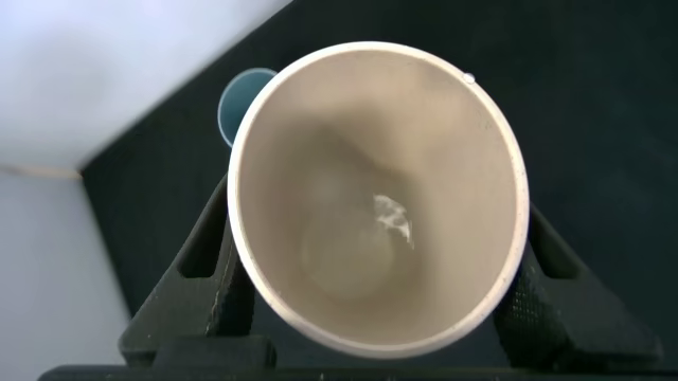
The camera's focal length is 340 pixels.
Q1. i need the depth for point column 27, row 37
[A] 131 cm [B] 268 cm [C] 64 cm [D] 31 cm
A1. [D] 31 cm

Q2. i need the depth for point column 673, row 221
[A] 26 cm [B] 18 cm
A2. [A] 26 cm

Q3. i need the depth for point column 647, row 239
[A] 18 cm [B] 27 cm
A3. [B] 27 cm

